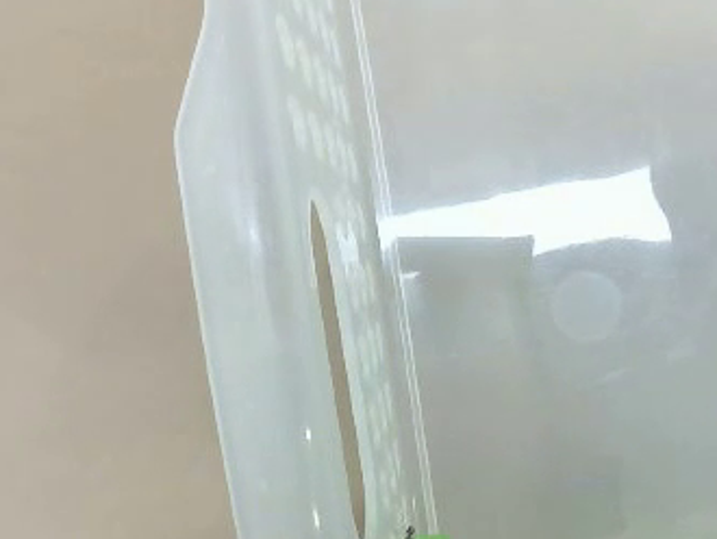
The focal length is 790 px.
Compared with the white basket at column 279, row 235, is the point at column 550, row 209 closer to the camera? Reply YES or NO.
NO

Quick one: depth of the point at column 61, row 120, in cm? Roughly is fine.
The point at column 61, row 120 sits about 23 centimeters away.

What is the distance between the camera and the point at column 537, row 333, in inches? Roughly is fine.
The depth is 7 inches.

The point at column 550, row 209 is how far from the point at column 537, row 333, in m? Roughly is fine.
Straight line: 0.03 meters.

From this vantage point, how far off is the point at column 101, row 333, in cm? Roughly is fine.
I'd say 23 centimeters.

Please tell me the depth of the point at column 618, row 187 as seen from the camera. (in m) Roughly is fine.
Roughly 0.18 meters.

